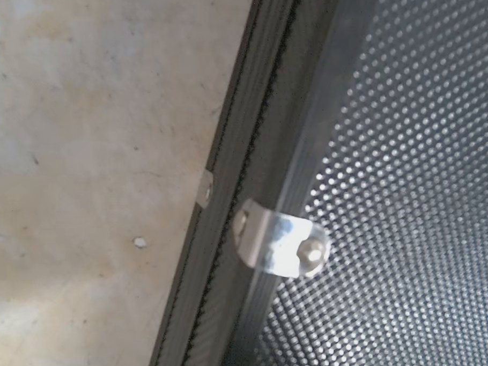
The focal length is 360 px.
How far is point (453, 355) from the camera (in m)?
0.097
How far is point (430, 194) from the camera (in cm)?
7.8
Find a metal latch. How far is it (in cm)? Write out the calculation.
Position in the image: (282, 243)
Edges: (232, 226), (326, 260)
Size in pixels = √((326 − 232)² + (260 − 226)²) = 100 px
Real size ≈ 2.0 cm
Depth = focal length × real size ÷ size in pixels = 360 × 2.0 ÷ 100 = 7.2 cm
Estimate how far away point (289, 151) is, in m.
0.066
